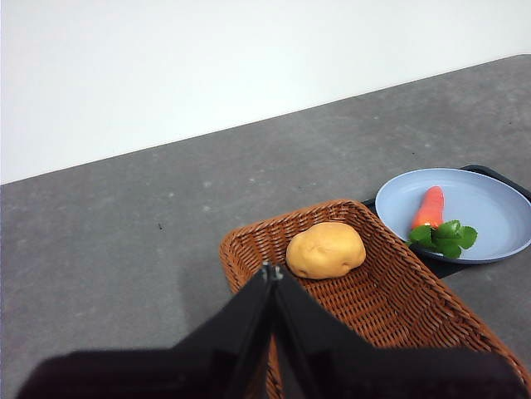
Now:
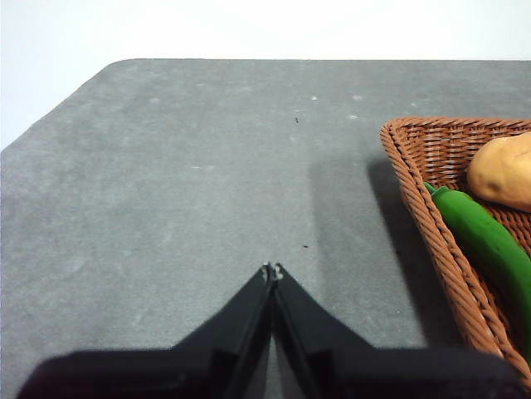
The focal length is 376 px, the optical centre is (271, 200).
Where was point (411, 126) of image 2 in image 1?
[242, 236]
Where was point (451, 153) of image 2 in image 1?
[276, 244]
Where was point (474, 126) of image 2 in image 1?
[285, 222]
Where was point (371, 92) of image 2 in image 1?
[217, 174]
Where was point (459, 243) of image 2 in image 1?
hidden
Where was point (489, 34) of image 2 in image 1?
[299, 90]
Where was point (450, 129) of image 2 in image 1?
[269, 229]
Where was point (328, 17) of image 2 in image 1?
[165, 109]
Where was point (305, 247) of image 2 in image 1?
hidden
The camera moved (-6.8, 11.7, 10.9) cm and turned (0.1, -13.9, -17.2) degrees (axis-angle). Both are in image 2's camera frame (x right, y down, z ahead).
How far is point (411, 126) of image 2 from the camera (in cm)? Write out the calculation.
Same point in image 1: (242, 236)
Lens distortion: small
With the camera's turn undone = (242, 236) rotated by (-0.1, 13.9, 17.2) degrees = (323, 240)
Disparity in y = 240 − 126 = 114 px
Pixels from centre = 240 − 200 = 40 px
Depth = (focal length × move down − pixels from centre × move ahead) ÷ disparity = (376 × 11.7 − 40 × 10.9) ÷ 114 = (4399.2 − 436) ÷ 114 = 3963.2 ÷ 114 = 34.8 cm
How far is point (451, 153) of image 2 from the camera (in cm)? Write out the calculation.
Same point in image 1: (276, 244)
Lens distortion: small
With the camera's turn undone = (276, 244) rotated by (-0.1, 13.9, 17.2) degrees = (354, 259)
Disparity in y = 259 − 153 = 106 px
Pixels from centre = 259 − 200 = 59 px
Depth = (focal length × move down − pixels from centre × move ahead) ÷ disparity = (376 × 11.7 − 59 × 10.9) ÷ 106 = (4399.2 − 643.1) ÷ 106 = 3756.1 ÷ 106 = 35.4 cm
